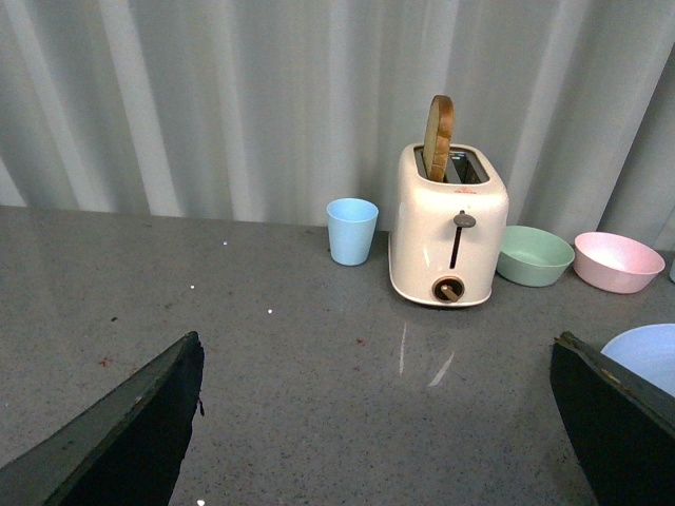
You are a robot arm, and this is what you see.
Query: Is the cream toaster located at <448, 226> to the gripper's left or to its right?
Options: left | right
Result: right
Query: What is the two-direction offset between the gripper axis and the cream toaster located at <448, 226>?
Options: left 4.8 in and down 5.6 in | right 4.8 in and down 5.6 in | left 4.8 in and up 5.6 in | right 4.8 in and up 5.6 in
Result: right 4.8 in and down 5.6 in
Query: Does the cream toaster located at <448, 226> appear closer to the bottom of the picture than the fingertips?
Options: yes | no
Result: no
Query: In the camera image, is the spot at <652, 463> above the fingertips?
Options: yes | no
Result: no
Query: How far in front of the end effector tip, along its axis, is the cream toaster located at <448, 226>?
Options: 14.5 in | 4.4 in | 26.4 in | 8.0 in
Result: 14.5 in
